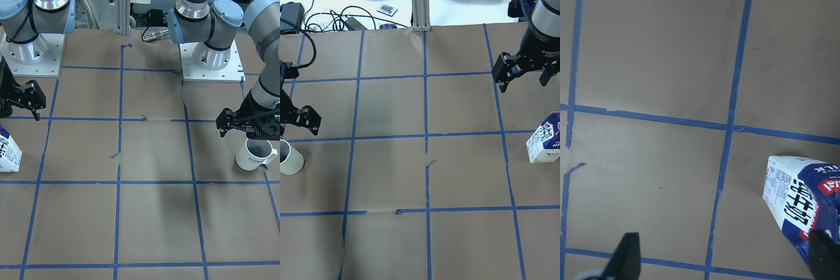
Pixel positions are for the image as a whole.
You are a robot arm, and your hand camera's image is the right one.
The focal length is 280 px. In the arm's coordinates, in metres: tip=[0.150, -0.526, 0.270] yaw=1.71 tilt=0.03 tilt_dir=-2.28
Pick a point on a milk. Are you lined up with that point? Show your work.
Milk: pixel (819, 203)
Going straight down, the gripper lands at: (713, 158)
Offset right in the picture ≈ 0.102 m
Offset up in the picture ≈ -0.021 m
Picture right, in the arm's axes = (cos(yaw), sin(yaw)) = (cos(1.71), sin(1.71)) = (-0.139, 0.990)
Picture up, in the arm's axes = (-sin(yaw), cos(yaw)) = (-0.990, -0.139)
Move = offset right × picture right + offset up × picture up = 0.102 × (-0.139, 0.990) + (-0.021) × (-0.990, -0.139) = (0.007, 0.104) m
New position = tip + move = (0.150, -0.526) + (0.007, 0.104) = (0.157, -0.422) m
Distance to move = √(0.007² + 0.104²) = 0.104 m
Lined up (within 0.02 m)? 0.104 ≥ 0.02, so no
